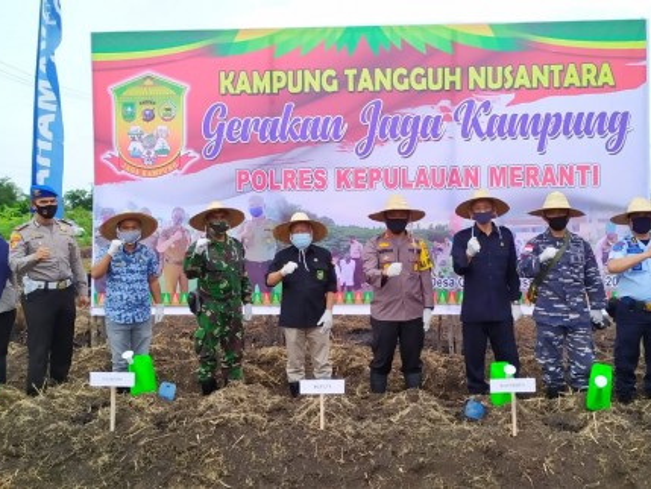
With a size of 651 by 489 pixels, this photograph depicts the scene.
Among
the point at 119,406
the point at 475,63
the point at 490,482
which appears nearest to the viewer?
the point at 490,482

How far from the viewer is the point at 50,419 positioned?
15.3 feet

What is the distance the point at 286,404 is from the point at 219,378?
1.19 metres

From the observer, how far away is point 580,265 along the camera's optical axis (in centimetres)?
490

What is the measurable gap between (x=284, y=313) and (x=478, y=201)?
6.17ft

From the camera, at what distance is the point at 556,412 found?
4.51m

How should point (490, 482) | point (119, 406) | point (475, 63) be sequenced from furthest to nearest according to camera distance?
point (475, 63) → point (119, 406) → point (490, 482)

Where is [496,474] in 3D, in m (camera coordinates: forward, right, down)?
(3.77, 1.02, 1.37)

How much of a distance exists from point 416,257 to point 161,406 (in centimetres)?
232

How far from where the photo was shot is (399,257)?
17.6 feet

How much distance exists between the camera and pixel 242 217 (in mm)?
6206

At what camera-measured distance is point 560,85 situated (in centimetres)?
668

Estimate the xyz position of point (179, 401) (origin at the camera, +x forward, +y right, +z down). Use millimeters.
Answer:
(4866, -1082, 1172)

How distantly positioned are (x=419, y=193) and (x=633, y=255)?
257 centimetres

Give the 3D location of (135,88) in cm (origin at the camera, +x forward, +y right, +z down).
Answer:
(717, -207, -170)

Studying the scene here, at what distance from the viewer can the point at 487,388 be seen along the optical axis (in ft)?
17.2

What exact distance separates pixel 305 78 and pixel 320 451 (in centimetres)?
425

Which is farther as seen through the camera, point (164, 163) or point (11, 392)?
point (164, 163)

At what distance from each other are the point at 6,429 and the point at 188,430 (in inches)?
51.9

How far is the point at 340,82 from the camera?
22.6 ft

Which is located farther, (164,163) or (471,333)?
(164,163)

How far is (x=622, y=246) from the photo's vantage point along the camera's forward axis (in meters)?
4.84

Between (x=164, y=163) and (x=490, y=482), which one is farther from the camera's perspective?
(x=164, y=163)
